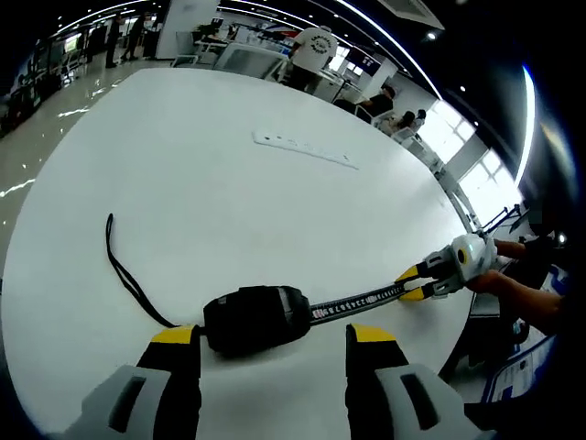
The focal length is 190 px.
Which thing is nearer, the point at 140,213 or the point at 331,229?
the point at 140,213

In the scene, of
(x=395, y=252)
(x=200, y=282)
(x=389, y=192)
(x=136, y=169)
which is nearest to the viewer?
(x=200, y=282)

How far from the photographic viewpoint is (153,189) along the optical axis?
227 millimetres

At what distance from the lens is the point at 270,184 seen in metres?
0.312

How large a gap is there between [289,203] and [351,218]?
12.5 centimetres

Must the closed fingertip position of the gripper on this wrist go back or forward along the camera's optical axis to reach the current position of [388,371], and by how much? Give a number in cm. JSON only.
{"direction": "back", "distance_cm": 6.3}

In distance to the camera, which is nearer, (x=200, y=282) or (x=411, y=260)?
(x=200, y=282)

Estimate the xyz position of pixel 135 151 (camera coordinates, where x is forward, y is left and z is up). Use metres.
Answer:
(0.247, 0.250, 0.139)

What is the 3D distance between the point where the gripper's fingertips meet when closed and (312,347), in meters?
0.121

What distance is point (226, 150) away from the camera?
1.051 ft

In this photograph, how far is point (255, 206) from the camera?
0.276m

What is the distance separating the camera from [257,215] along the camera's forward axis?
270 millimetres

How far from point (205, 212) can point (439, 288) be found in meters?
0.402

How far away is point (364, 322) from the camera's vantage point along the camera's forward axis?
0.242 meters

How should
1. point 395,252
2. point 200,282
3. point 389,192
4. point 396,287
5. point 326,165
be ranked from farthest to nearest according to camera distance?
point 389,192 > point 326,165 > point 395,252 > point 396,287 > point 200,282

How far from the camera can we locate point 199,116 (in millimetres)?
355

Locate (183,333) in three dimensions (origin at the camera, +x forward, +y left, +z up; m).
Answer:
(0.082, 0.050, -0.053)

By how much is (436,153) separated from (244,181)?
16.453 ft

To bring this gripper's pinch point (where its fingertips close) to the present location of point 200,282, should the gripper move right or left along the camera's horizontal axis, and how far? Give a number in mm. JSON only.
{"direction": "left", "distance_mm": 90}

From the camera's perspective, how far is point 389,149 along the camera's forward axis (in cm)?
76.4

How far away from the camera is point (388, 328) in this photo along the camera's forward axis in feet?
0.823

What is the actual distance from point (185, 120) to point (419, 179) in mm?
1001

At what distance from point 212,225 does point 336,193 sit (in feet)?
0.809

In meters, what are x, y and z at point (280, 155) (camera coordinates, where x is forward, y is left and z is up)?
(0.369, -0.002, 0.153)

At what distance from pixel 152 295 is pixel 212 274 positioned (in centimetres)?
7.4

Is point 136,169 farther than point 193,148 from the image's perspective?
No

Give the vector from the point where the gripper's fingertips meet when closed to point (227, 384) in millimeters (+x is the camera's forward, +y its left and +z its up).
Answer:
(32, 57, -97)
